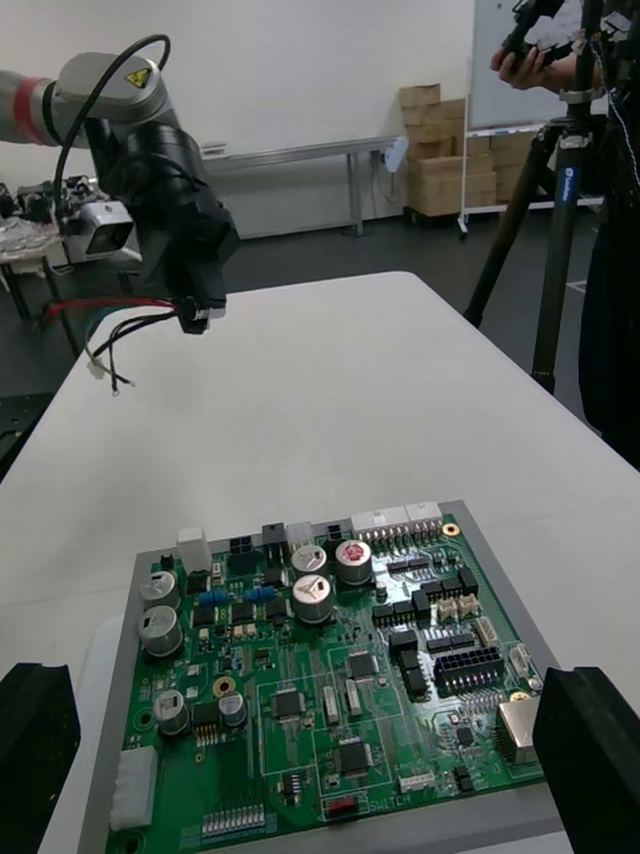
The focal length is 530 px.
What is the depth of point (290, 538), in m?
0.283
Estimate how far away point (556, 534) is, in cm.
47.1
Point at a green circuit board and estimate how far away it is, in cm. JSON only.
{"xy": [292, 754], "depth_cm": 19.7}
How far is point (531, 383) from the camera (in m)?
0.720
